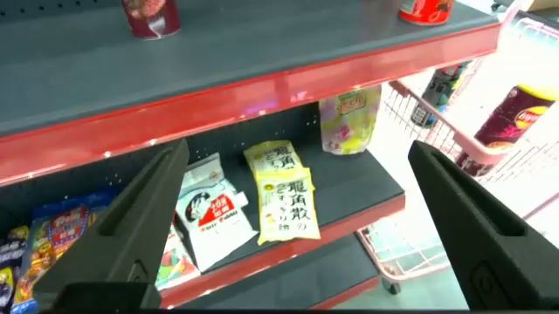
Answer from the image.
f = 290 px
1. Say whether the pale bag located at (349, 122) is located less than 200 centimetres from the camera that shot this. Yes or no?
yes
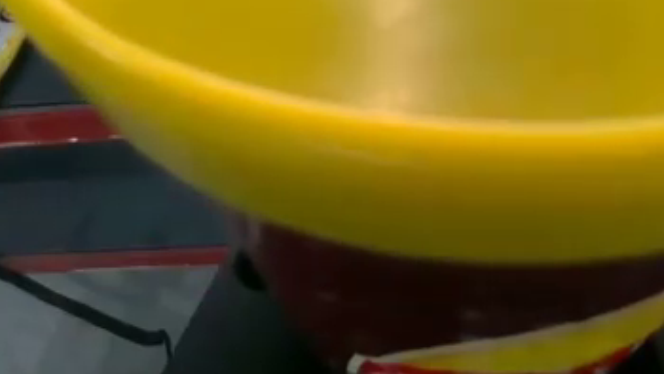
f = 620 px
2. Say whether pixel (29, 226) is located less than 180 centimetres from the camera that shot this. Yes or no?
yes
